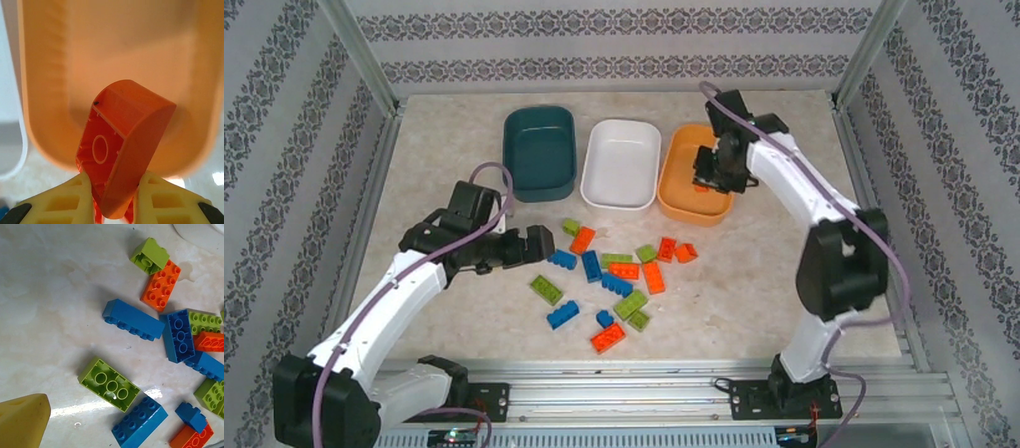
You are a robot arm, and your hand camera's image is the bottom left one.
Operator: The lime green brick at (x=109, y=384) left of the gripper?
Robot: yep
Operator: distance left right from fingers to the blue brick at (x=139, y=421)? No need to be exact. Don't use digits.
Robot: left: two millimetres
Operator: In the approach direction, what's the distance between the fingertips and the blue brick at (x=139, y=421)? No need to be exact. Don't use digits.
Robot: seventy-nine millimetres
Operator: Homework: in the wrist camera image, how far above or below the gripper axis is the blue brick at (x=139, y=421)? No need to be exact. Don't use digits.
Robot: down: one hundred nine millimetres
Operator: How far forward, along the gripper's axis, is the lime green brick at (x=109, y=384) from the tips of the jaws? No need to be exact. Don't use digits.
Robot: ninety-one millimetres
